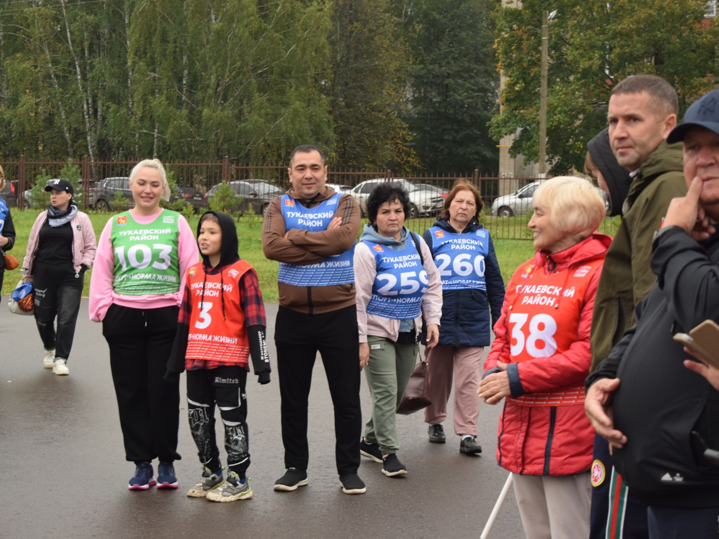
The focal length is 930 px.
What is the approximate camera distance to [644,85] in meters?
3.43

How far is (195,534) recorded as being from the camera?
5133mm

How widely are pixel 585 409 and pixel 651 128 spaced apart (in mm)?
1126

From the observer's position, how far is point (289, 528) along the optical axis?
17.1ft

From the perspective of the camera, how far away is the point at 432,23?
60356mm

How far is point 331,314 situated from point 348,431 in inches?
29.6

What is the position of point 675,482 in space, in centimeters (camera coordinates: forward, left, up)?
(255, -86, -58)

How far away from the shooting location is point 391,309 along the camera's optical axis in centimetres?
639

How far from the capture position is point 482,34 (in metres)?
59.2

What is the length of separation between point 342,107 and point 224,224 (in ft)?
160

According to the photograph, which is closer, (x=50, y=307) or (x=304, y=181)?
(x=304, y=181)

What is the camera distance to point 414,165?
2258 inches

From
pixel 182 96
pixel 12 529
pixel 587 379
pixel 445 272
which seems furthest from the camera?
pixel 182 96

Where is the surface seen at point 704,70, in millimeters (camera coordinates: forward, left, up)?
(35176, -12985, 7504)

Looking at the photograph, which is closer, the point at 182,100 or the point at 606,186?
the point at 606,186

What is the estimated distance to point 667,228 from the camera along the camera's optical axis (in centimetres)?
257

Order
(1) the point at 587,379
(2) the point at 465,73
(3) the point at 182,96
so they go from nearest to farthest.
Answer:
(1) the point at 587,379 < (3) the point at 182,96 < (2) the point at 465,73

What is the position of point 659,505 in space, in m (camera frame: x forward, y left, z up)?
(2.67, -0.86, -0.67)

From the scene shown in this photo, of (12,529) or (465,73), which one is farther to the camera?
(465,73)

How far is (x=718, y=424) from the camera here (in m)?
2.46

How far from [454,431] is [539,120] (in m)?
30.2

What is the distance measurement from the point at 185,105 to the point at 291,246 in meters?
38.7

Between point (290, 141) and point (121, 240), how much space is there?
36.6 metres
